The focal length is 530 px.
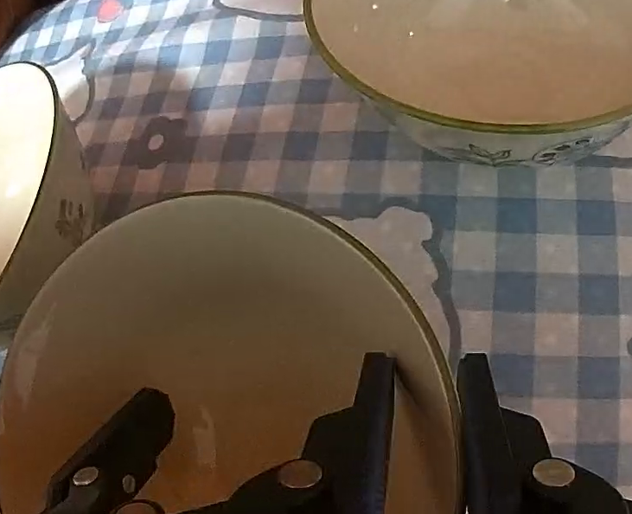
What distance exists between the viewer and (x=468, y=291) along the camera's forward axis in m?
0.17

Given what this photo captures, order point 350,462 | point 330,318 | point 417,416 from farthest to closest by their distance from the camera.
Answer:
point 330,318 → point 417,416 → point 350,462

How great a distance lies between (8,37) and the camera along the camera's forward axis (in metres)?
0.33

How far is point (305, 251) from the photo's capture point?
12.1 cm

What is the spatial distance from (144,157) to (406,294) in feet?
0.58

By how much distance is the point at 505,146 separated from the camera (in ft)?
0.41

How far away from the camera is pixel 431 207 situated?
0.19 metres

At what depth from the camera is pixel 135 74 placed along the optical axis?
266 millimetres

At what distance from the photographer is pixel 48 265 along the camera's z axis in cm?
16.7

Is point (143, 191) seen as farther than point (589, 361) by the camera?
Yes

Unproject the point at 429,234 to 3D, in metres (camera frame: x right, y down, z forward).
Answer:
(0.040, -0.008, 0.185)

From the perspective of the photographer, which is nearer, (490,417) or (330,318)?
(490,417)

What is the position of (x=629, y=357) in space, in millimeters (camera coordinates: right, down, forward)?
(100, 34, 148)

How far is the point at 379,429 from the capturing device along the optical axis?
0.09 meters

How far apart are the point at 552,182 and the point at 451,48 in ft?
0.20

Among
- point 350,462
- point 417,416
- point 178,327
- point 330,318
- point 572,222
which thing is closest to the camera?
point 350,462

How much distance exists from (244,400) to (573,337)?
0.10 meters

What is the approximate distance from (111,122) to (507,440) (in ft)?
0.81

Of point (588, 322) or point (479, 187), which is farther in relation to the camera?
point (479, 187)

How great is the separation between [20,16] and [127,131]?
0.636 feet

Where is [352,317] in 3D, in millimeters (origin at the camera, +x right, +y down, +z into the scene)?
(8, 13, 118)

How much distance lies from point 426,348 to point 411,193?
103 mm

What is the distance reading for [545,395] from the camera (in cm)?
15.3
